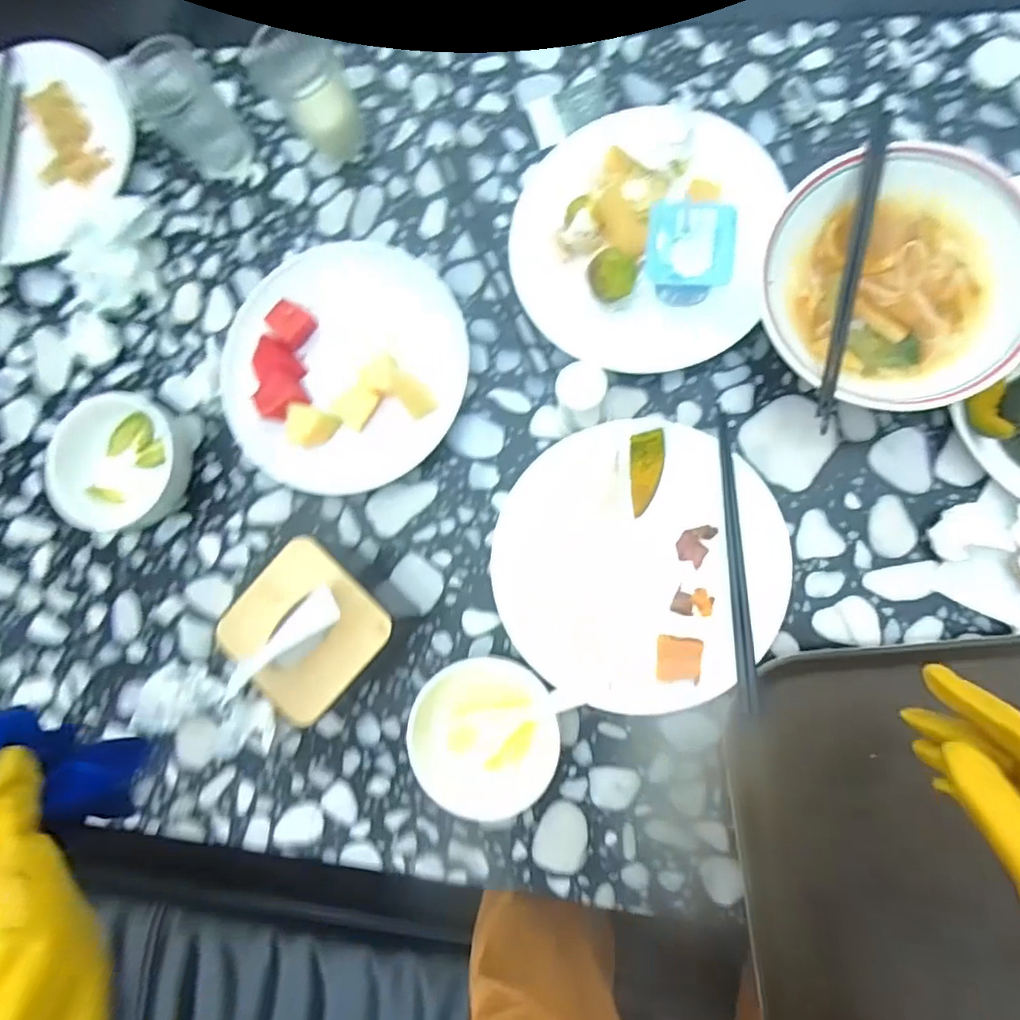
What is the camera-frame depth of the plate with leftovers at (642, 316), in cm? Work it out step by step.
Edge pixels: (513, 212), (783, 212)
Physical size across the line of sight ≈ 21.8 cm
Size in pixels = 783 − 513 = 270 px
Focal length ≈ 600 px
Depth = focal length × physical size ÷ size in pixels = 600 × 21.8 ÷ 270 = 48.4 cm
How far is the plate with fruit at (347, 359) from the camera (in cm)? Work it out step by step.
Edge pixels: (344, 241), (344, 496)
Physical size across the line of sight ≈ 22.7 cm
Size in pixels = 496 − 241 = 255 px
Depth = focal length × physical size ÷ size in pixels = 600 × 22.7 ÷ 255 = 53.4 cm
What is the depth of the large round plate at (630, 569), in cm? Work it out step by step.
Edge pixels: (488, 565), (792, 565)
Physical size across the line of sight ≈ 24.4 cm
Size in pixels = 792 − 488 = 304 px
Depth = focal length × physical size ÷ size in pixels = 600 × 24.4 ÷ 304 = 48.2 cm
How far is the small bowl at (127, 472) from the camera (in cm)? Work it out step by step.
Edge pixels: (44, 463), (192, 463)
Physical size across the line of sight ≈ 13.5 cm
Size in pixels = 192 − 44 = 148 px
Depth = focal length × physical size ÷ size in pixels = 600 × 13.5 ÷ 148 = 54.7 cm
